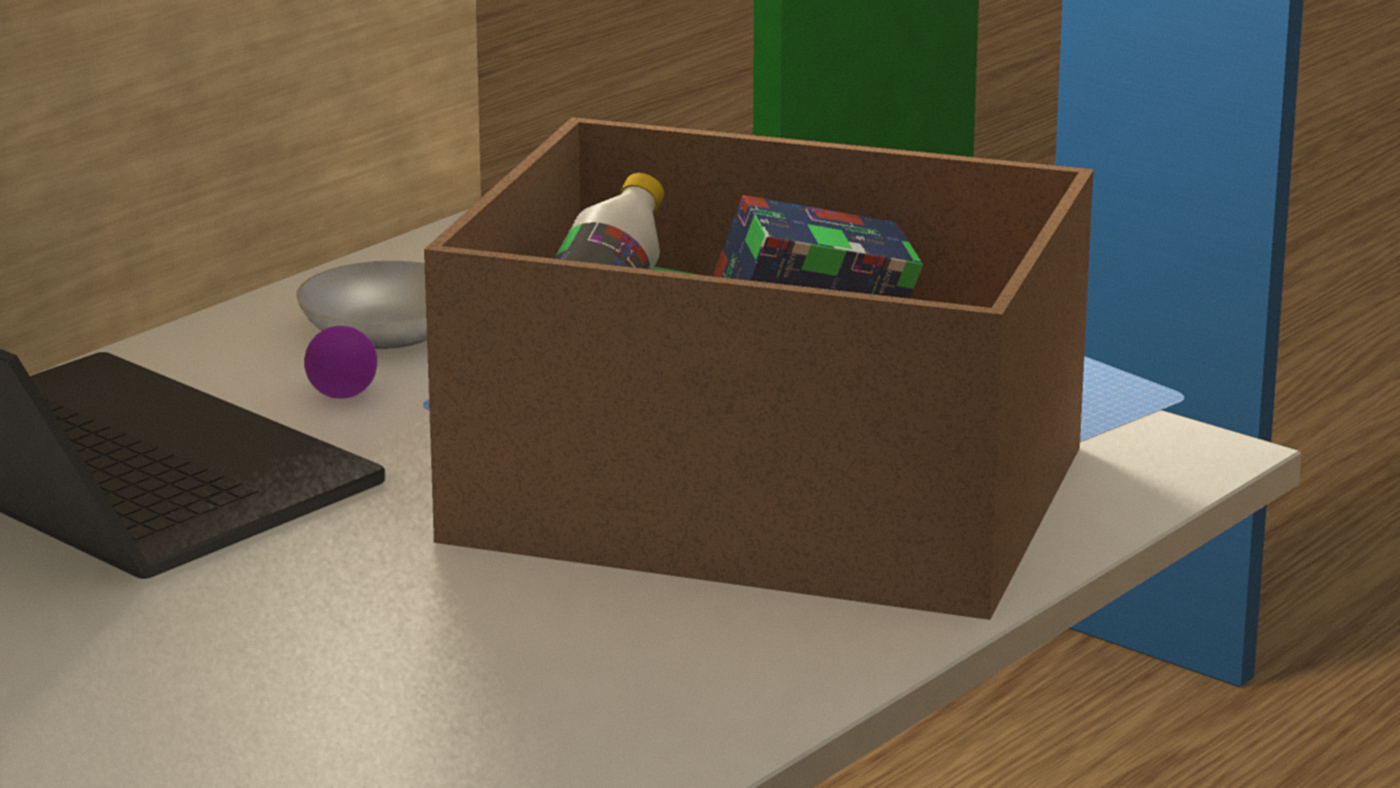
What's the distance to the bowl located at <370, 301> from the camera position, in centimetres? 275
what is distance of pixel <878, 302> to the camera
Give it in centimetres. 218
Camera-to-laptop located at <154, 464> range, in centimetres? 244
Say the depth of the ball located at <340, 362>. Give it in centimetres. 256
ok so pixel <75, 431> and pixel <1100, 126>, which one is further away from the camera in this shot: pixel <1100, 126>
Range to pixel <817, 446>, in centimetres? 223
